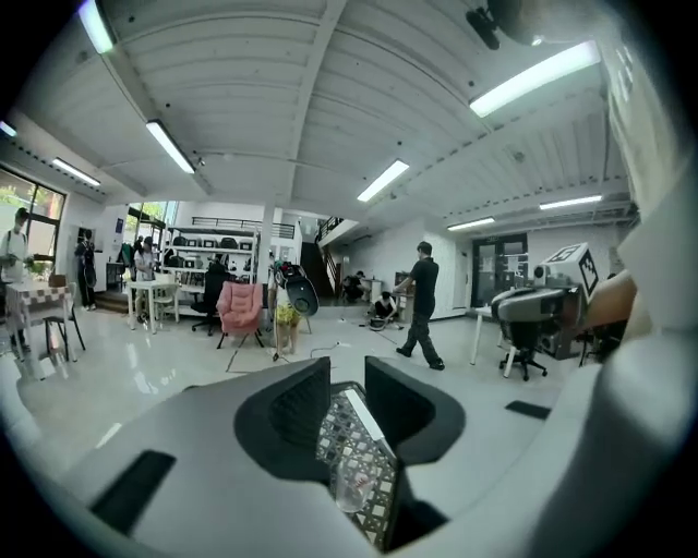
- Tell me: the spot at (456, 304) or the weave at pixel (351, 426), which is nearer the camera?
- the weave at pixel (351, 426)
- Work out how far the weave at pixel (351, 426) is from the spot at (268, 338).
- 2.37 metres
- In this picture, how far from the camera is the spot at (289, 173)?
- 2.29 metres
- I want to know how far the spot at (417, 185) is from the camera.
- 2.69 metres
